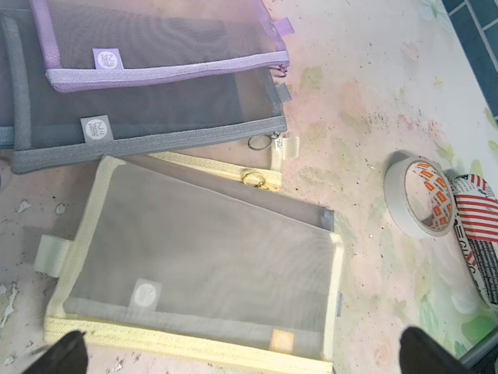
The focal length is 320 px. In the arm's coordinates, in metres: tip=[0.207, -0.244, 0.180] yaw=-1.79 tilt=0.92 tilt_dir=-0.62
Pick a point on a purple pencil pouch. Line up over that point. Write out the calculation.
Purple pencil pouch: pixel (135, 24)
Going straight down, the gripper lands at: (139, 300)
Offset right in the image ≈ -0.030 m
Offset up in the image ≈ 0.215 m
Image right, in the arm's axes = (cos(yaw), sin(yaw)) = (cos(-1.79), sin(-1.79)) = (-0.217, -0.976)
Image up, in the arm's axes = (-sin(yaw), cos(yaw)) = (0.976, -0.217)
Move = offset right × image right + offset up × image up = -0.030 × (-0.217, -0.976) + 0.215 × (0.976, -0.217) = (0.216, -0.017) m
New position = tip + move = (0.207, -0.244) + (0.216, -0.017) = (0.423, -0.261) m
Length of the move = √(0.216² + (-0.017)²) = 0.217 m
Lined up to begin with (within 0.02 m)? 0.217 ≥ 0.02, so no
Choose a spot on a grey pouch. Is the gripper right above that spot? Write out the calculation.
Grey pouch: pixel (84, 125)
Going straight down, the gripper lands at: (139, 300)
Offset right in the image ≈ -0.057 m
Offset up in the image ≈ 0.116 m
Image right, in the arm's axes = (cos(yaw), sin(yaw)) = (cos(-1.79), sin(-1.79)) = (-0.217, -0.976)
Image up, in the arm's axes = (-sin(yaw), cos(yaw)) = (0.976, -0.217)
Move = offset right × image right + offset up × image up = -0.057 × (-0.217, -0.976) + 0.116 × (0.976, -0.217) = (0.126, 0.030) m
New position = tip + move = (0.207, -0.244) + (0.126, 0.030) = (0.333, -0.214) m
Length of the move = √(0.126² + 0.030²) = 0.130 m
Lined up (within 0.02 m)? 0.130 ≥ 0.02, so no
